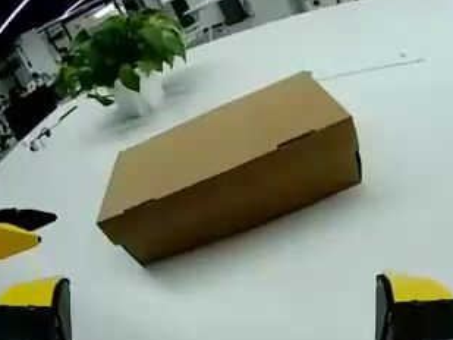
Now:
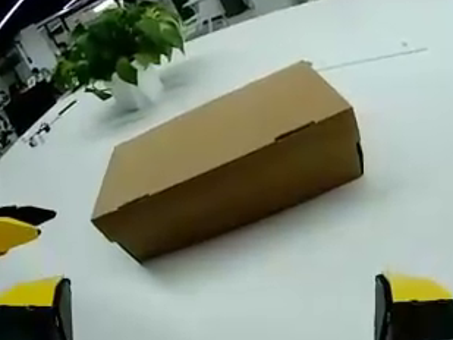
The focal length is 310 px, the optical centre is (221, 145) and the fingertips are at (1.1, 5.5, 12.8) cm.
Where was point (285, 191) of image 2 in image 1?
[285, 197]
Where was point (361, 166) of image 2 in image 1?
[359, 173]
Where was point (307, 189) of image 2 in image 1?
[306, 196]
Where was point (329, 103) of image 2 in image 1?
[329, 112]
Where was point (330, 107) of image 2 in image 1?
[330, 116]
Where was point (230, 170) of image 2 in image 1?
[230, 177]
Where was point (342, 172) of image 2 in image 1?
[341, 178]
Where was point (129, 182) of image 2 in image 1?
[134, 186]
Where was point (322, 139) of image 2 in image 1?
[323, 147]
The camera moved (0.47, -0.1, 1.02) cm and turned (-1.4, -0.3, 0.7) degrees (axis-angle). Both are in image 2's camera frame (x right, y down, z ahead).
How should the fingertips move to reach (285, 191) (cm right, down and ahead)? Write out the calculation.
In image 1: (285, 197)
Lens distortion: small
Corrected for the turn = (285, 197) rotated by (1.4, 0.3, -0.7) degrees = (287, 189)
Disparity in x = 287 - 285 = 2 px, too small to triangulate
Estimated depth ≈ 31.3 cm
Right of the camera = (x - centre x) * depth / focal length = (285 - 221) * 31.3 / 310 = 6.5 cm
Down from the camera = (y - centre y) * depth / focal length = (191 - 145) * 31.3 / 310 = 4.6 cm
From the fingertips = (right, down, depth) - fingertips = (6.5, 4.6, 31.3) - (1.1, 5.5, 12.8) = (5.4, -0.9, 18.5) cm
If I closed now, would that point be between the fingertips? no
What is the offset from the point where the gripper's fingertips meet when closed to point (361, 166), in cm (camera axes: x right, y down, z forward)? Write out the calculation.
In image 1: (359, 173)
Lens distortion: too large to triangulate
Estimated depth ≈ 30.9 cm
Right of the camera ≈ 15.1 cm
Down from the camera ≈ 2.2 cm
From the fingertips = (right, down, depth) - fingertips = (15.1, 2.2, 30.9) - (1.1, 5.5, 12.8) = (14.0, -3.3, 18.1) cm
If I closed now, would that point be between the fingertips? no
